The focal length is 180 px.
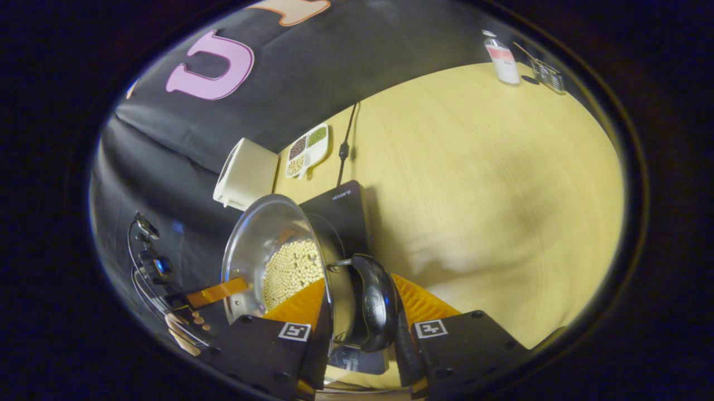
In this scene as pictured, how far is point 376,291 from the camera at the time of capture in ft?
0.328

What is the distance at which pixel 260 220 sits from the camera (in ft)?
0.830

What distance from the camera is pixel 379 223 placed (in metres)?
0.286

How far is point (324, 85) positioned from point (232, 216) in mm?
767

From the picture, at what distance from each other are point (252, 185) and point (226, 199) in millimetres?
91

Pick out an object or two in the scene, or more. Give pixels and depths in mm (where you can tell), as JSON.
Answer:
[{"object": "small bottle", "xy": [502, 53]}, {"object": "pot", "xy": [262, 239], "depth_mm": 268}, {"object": "cooktop", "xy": [343, 215], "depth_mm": 264}]

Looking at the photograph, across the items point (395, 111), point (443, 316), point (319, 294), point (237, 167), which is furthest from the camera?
point (237, 167)

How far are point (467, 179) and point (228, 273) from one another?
17.31 inches

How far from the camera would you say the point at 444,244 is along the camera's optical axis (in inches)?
8.58

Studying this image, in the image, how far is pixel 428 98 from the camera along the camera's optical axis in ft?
1.019

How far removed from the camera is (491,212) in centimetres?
19.1

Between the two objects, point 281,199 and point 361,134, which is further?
point 361,134

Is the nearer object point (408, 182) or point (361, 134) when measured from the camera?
point (408, 182)

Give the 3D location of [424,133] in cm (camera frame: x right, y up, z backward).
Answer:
(12.4, 15.0, -29.2)

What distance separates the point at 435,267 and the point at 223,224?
962 millimetres

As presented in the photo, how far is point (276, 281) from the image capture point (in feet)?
0.809

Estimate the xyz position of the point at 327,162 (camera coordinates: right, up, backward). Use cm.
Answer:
(-6.9, 11.3, -40.8)

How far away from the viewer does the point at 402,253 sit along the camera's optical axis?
247mm
